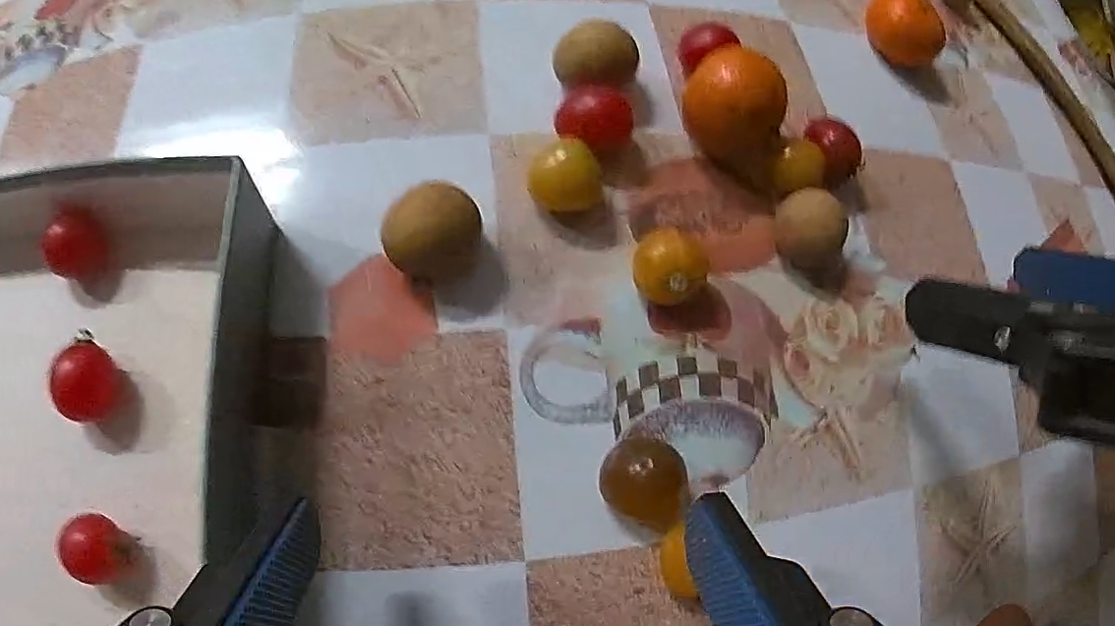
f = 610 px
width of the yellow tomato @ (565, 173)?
2.1 cm.

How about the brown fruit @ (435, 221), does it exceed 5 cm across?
No.

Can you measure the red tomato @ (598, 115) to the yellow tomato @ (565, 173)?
2.3 cm.

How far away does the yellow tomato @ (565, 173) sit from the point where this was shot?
16.2 cm.

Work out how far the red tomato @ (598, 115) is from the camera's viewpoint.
16.8 cm.

